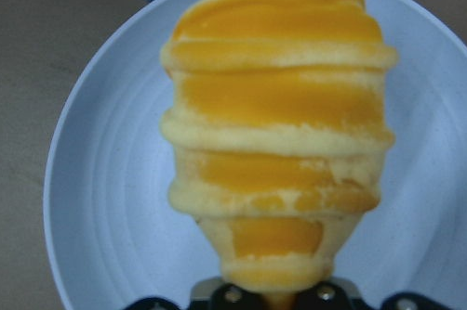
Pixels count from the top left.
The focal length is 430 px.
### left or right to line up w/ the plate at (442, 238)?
right

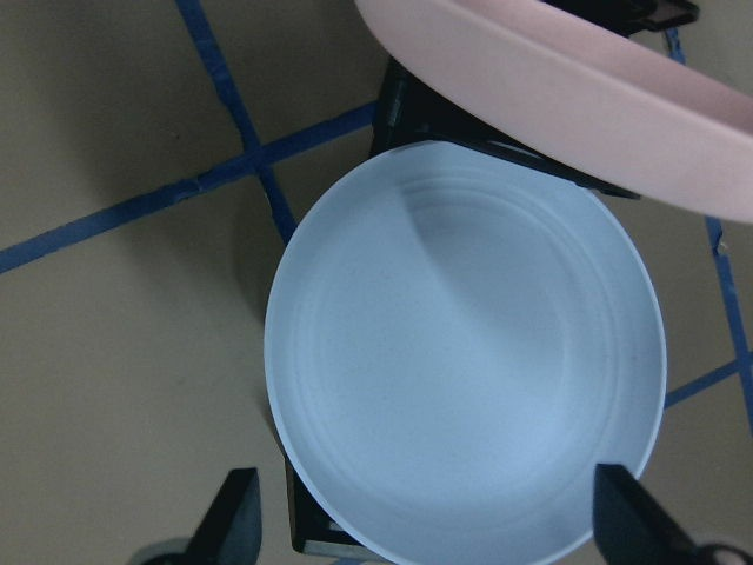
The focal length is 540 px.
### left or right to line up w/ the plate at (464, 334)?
right

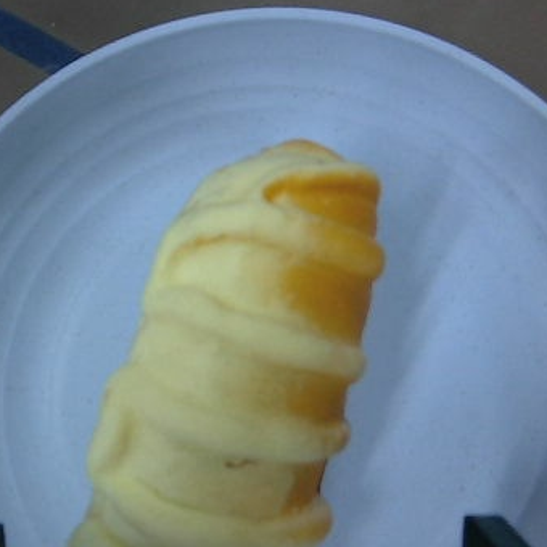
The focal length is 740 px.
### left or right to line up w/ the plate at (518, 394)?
right

